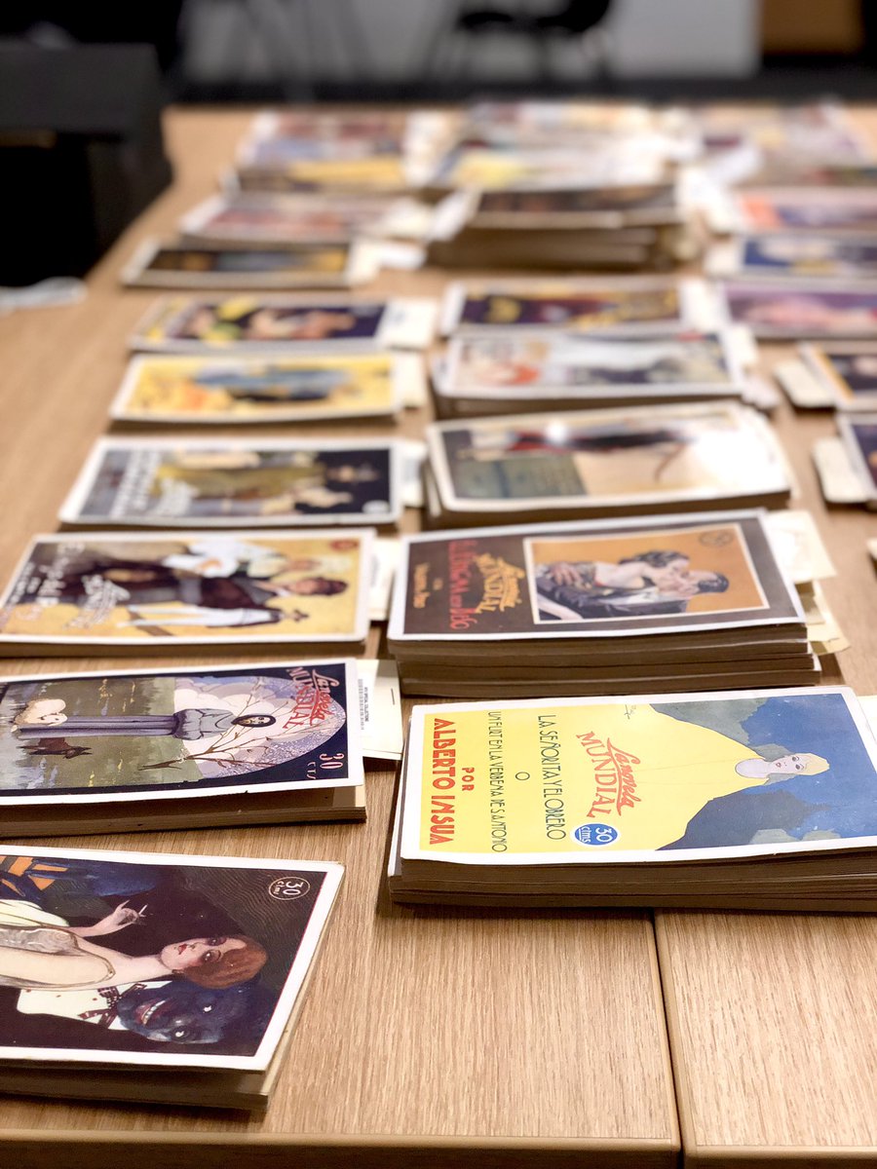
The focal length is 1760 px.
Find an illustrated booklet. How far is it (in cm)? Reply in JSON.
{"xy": [598, 609], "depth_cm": 66.1}
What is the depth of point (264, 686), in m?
0.65
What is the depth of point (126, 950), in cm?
56.2
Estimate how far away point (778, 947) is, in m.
0.57
